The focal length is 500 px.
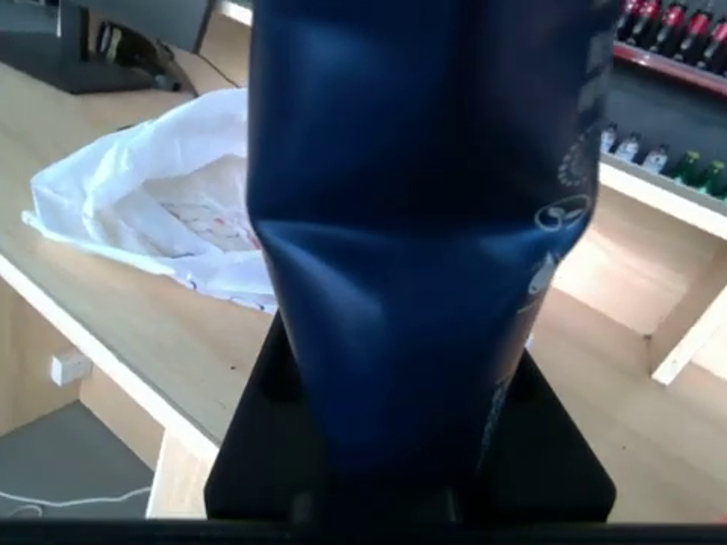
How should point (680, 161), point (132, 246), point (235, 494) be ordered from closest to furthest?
point (235, 494) < point (132, 246) < point (680, 161)

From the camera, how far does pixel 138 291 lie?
1.212ft

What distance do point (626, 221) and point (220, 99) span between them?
0.489 m

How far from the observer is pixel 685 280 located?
58.8 centimetres

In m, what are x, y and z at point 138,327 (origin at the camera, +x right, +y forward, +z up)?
(-0.156, 0.339, -0.039)

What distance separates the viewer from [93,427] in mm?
1280

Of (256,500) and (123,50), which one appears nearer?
(256,500)

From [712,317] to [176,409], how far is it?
0.496 m

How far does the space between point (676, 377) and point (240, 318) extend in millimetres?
473

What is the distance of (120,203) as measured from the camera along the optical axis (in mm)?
441

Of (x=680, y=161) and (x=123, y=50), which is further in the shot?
(x=680, y=161)

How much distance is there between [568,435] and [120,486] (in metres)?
1.358

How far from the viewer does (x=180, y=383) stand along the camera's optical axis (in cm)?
31.1

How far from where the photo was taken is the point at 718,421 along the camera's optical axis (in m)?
0.502

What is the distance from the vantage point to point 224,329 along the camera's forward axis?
369 millimetres

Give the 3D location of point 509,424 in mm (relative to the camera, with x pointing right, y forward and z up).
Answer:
(22, 77, -23)

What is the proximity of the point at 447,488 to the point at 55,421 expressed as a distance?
4.897 feet

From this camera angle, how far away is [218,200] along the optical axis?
0.549m

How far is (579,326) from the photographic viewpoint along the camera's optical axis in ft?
1.925

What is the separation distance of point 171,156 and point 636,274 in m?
0.556

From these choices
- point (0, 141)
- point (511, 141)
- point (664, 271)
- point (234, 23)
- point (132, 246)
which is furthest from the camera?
point (234, 23)

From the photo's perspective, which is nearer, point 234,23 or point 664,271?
point 664,271

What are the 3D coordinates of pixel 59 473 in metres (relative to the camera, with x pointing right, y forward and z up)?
(-0.729, 1.163, -0.483)
